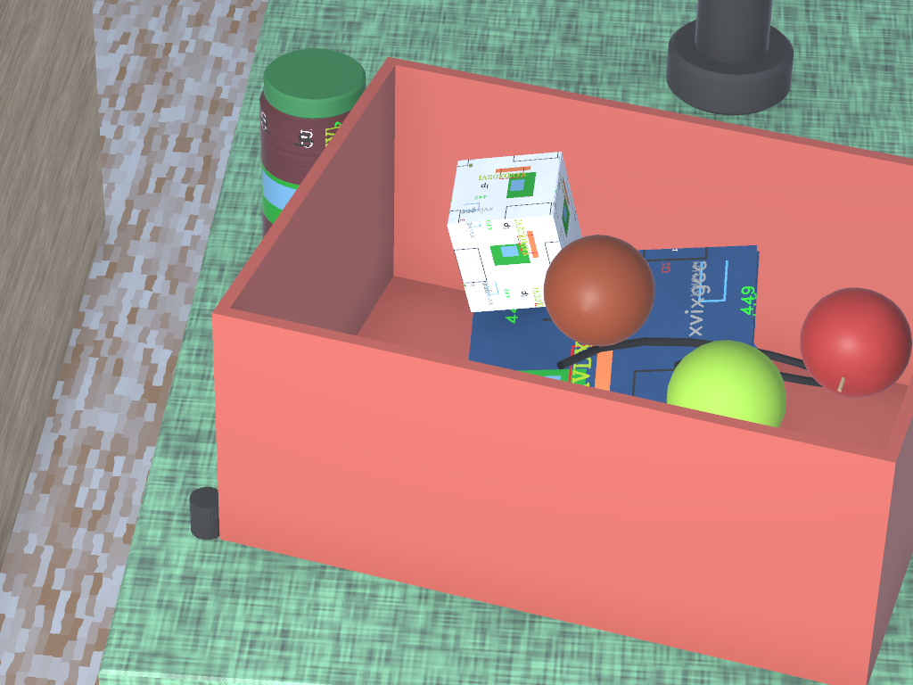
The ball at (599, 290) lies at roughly 1.82 metres from the camera.
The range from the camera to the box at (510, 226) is 1.91 metres.
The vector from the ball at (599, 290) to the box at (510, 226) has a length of 0.11 metres.
